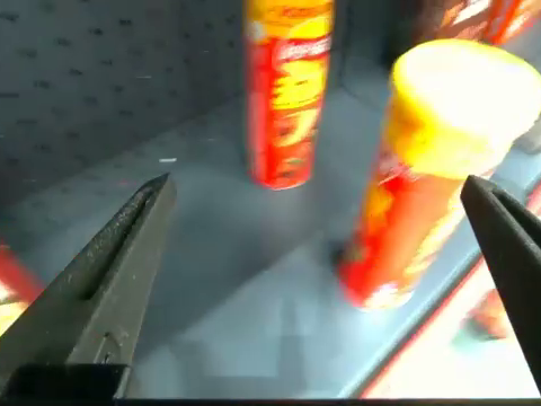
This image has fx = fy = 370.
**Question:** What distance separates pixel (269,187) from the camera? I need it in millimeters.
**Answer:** 390 millimeters

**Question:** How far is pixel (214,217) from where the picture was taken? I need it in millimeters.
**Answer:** 367 millimeters

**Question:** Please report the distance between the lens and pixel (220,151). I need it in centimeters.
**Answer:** 41.0 centimeters

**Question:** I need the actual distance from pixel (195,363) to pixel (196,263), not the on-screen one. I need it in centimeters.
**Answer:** 9.0 centimeters

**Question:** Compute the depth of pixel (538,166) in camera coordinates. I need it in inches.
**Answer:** 17.3 inches

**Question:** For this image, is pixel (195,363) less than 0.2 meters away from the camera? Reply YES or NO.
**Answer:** NO

